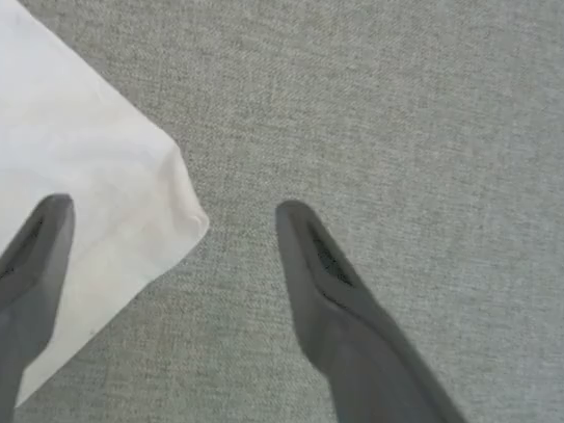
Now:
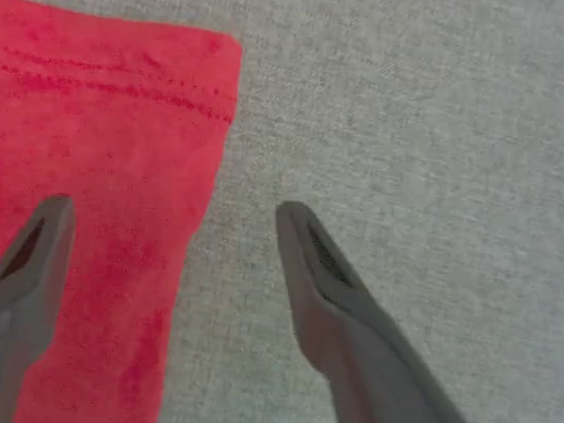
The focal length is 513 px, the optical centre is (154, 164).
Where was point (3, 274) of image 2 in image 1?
on the gripper
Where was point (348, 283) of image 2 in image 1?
on the gripper
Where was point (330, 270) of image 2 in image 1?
on the gripper
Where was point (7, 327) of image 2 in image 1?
on the gripper
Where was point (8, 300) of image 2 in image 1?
on the gripper
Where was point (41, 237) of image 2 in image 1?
on the gripper
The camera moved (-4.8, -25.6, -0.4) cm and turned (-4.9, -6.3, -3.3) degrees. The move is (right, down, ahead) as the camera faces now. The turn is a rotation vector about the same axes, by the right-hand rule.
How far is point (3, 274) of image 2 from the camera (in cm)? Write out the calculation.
Match in image 1: it moves with the camera, so can't triangulate
Estimated depth ≈ 8.5 cm
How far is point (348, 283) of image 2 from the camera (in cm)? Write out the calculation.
Match in image 1: it moves with the camera, so can't triangulate
Estimated depth ≈ 8.4 cm
